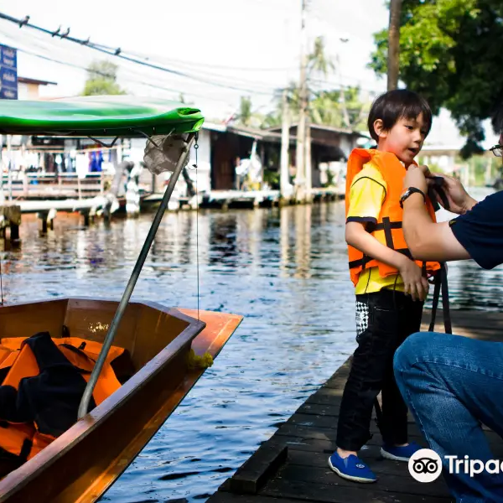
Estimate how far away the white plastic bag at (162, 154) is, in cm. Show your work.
Opposite edges: (144, 149), (185, 149)
Actual size ≈ 24.2 cm
Size in pixels = 185 - 144 = 41 px
Focal length ≈ 820 px
Distance from the camera = focal length · actual size / size in pixels = 820 · 24.2 / 41 = 484.0 cm
